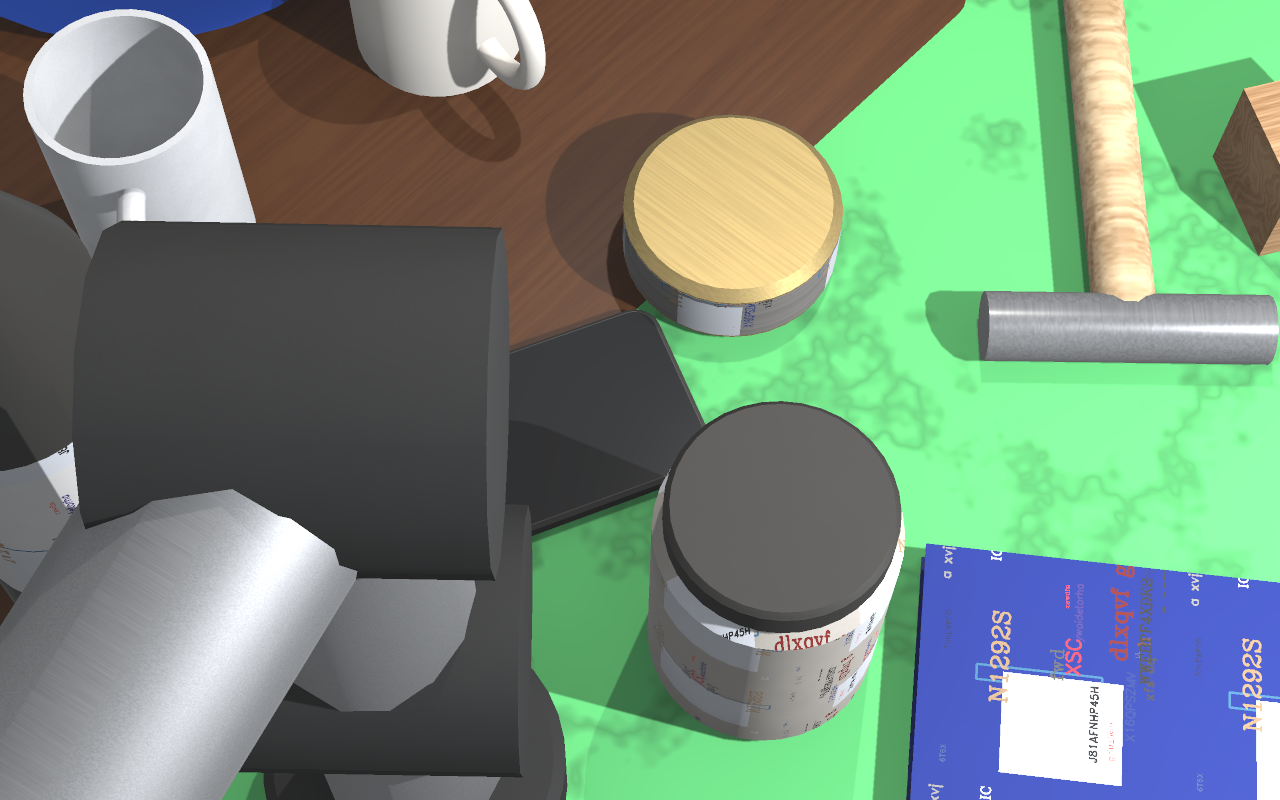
Along the camera's viewing axis, the mug at x=131, y=110 is 83 centimeters out.
A string stretched from the jar at x=772, y=568 to the mug at x=131, y=110 would measure 33 centimeters.
From where the picture was taken, the can at x=731, y=225 is about 82 centimeters away.
For the jar at x=772, y=568 versus the hammer at x=1118, y=243, the deeper object is the hammer.
The point at x=1177, y=308 has a depth from the camera of 82 centimeters.
The point at x=50, y=241 sits 62 centimeters from the camera.
